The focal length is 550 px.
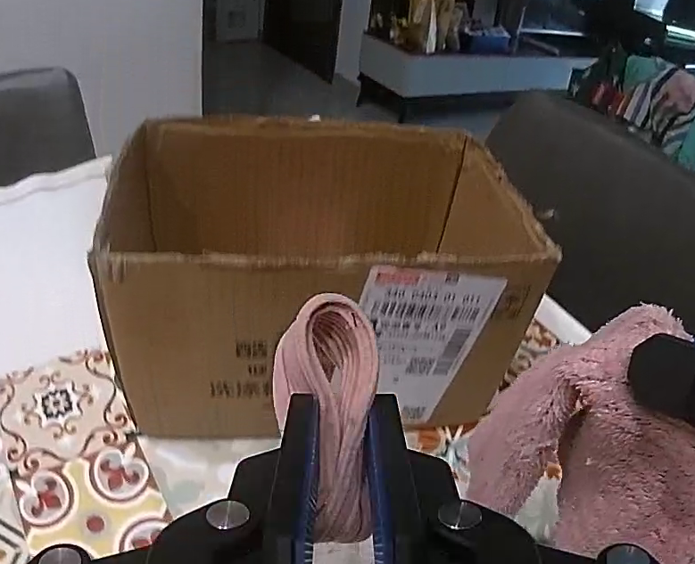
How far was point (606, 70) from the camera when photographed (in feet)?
3.970

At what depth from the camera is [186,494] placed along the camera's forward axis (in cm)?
29.6

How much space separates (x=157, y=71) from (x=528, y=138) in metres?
1.098

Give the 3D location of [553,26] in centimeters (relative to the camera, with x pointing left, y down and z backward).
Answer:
(-125.7, -154.9, -290.8)

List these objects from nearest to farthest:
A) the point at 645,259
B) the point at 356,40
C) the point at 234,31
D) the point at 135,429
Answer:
the point at 135,429, the point at 645,259, the point at 356,40, the point at 234,31

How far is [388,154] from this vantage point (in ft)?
1.205

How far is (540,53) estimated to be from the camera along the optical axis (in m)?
2.598

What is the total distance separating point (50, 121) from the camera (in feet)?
1.789

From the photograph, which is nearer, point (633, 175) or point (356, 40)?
point (633, 175)

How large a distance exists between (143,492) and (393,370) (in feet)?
0.542

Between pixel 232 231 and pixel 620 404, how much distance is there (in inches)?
12.18

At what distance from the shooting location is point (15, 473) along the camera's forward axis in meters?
0.282

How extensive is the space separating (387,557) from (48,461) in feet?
0.983

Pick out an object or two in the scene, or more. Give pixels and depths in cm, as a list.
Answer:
- pink folded strap (333,353): 12.5 cm
- open cardboard box (295,219): 39.2 cm

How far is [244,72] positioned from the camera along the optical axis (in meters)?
2.882

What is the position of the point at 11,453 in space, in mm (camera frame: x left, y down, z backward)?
(215, 111, -292)

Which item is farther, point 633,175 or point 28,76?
point 28,76

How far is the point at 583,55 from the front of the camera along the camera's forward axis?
110.37 inches
